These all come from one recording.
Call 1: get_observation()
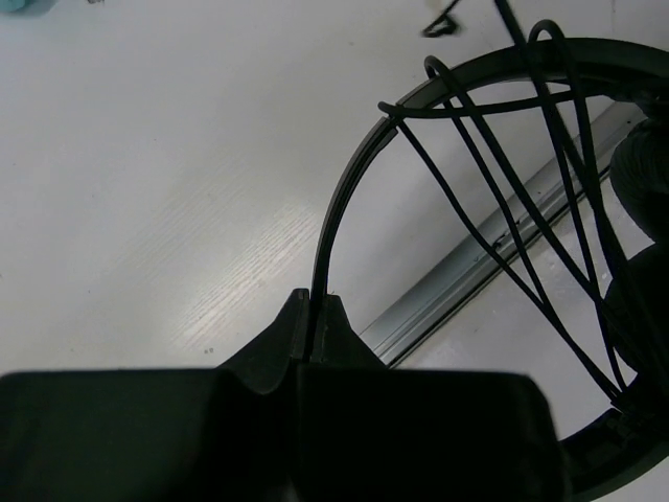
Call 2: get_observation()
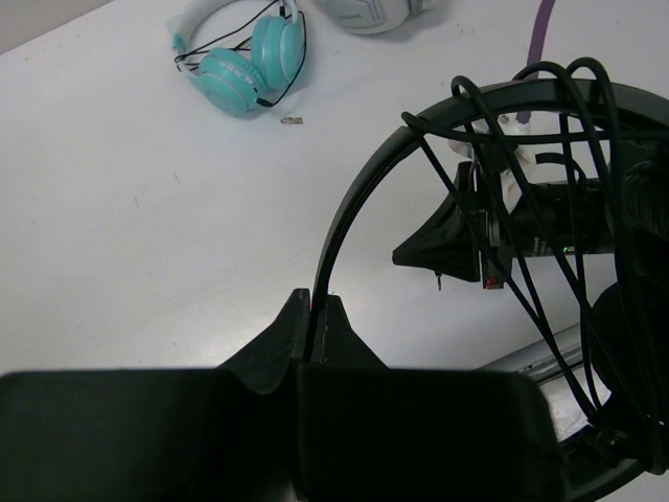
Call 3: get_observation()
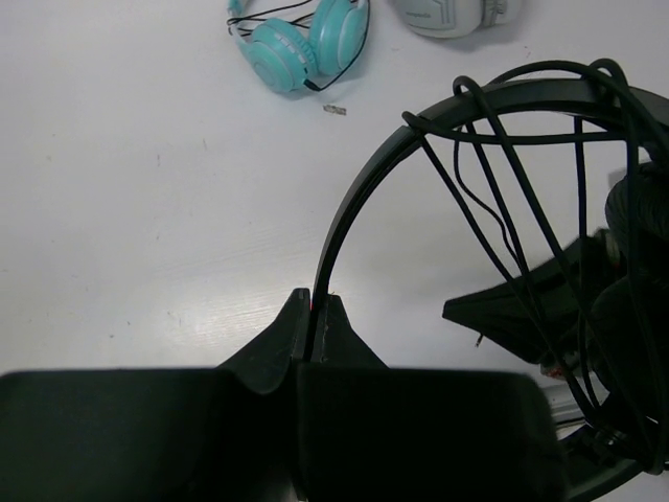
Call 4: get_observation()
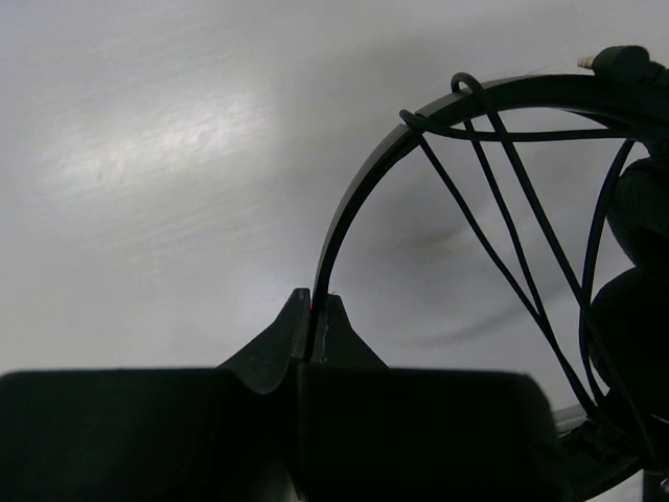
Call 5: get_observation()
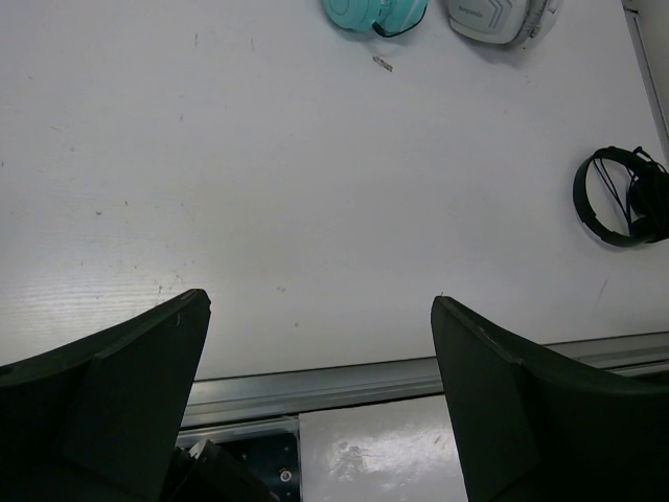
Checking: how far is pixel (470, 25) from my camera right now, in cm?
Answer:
57.5
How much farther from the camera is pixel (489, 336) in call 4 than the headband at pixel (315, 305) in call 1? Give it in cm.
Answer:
16.1
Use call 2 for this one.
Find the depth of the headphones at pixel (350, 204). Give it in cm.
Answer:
12.0
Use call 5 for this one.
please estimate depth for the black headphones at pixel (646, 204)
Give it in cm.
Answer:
63.3
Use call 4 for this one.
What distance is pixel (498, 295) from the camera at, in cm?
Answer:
27.7
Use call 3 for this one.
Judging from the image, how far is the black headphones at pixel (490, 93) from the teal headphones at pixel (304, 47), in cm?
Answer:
42.5
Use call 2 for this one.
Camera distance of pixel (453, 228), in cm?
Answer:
31.9
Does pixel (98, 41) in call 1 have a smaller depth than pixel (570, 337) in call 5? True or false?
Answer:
true
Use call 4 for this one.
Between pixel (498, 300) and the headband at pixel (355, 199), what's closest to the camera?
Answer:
headband at pixel (355, 199)
